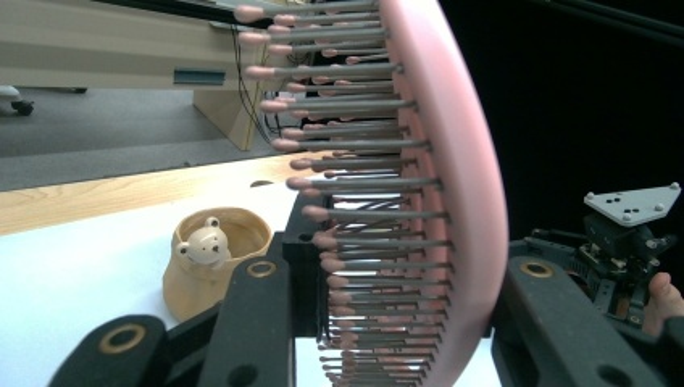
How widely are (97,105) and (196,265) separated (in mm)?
1929

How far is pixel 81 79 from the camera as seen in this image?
1187 millimetres

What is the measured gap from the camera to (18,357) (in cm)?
24.1

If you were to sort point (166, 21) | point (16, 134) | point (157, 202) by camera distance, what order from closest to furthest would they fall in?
point (157, 202) < point (166, 21) < point (16, 134)

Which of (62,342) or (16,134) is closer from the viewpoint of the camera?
(62,342)

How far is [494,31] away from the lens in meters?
1.143

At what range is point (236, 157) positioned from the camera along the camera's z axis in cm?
174.2

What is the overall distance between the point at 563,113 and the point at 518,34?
0.286 meters

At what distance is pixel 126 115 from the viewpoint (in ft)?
5.756

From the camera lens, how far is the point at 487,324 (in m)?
0.075

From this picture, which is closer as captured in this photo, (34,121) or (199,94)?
(34,121)

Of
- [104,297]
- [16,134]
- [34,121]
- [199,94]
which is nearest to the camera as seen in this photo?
[104,297]

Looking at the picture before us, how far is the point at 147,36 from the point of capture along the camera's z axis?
1.238m

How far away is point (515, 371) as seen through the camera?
0.068 metres

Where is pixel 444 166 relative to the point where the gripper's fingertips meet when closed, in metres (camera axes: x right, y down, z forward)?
(0.008, -0.012, -0.052)

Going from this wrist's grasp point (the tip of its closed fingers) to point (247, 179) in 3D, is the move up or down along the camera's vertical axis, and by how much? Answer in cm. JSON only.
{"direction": "up", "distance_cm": 2.9}

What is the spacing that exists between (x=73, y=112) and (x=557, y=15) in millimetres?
1999

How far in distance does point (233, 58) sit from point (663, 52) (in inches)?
56.71

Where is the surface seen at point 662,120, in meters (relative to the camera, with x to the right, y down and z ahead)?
(0.830, -0.191, 0.902)

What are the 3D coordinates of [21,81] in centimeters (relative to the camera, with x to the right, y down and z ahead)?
(-100.0, -35.0, 108.5)

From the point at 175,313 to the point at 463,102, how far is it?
0.299m

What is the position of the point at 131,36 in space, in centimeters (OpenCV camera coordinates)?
(-73.4, -54.8, 120.7)

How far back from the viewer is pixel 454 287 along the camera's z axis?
70 mm

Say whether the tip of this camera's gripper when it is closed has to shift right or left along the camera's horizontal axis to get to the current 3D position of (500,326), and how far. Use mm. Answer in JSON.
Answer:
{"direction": "right", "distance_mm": 24}

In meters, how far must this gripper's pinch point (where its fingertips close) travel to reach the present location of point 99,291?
0.294

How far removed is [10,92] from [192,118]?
0.735m

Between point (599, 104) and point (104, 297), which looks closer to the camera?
point (104, 297)
